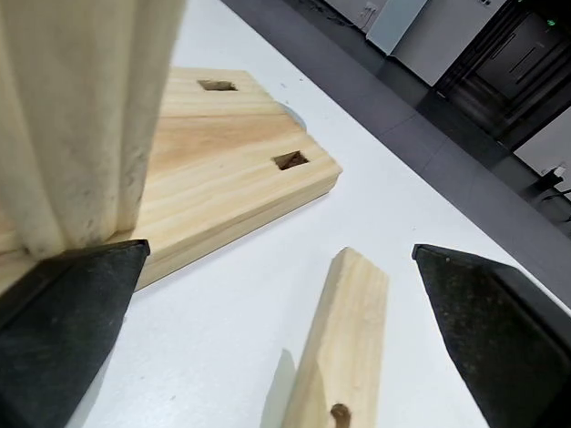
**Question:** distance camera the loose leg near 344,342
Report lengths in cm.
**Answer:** ~13.4 centimetres

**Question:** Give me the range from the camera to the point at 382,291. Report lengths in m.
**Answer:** ~0.170 metres

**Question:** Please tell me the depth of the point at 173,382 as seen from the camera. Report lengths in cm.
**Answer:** ~11.4 centimetres

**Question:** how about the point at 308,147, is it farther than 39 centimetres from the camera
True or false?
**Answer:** false

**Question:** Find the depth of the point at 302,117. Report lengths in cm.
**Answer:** ~32.4 centimetres

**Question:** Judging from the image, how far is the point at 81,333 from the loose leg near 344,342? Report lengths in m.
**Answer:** ~0.111 metres

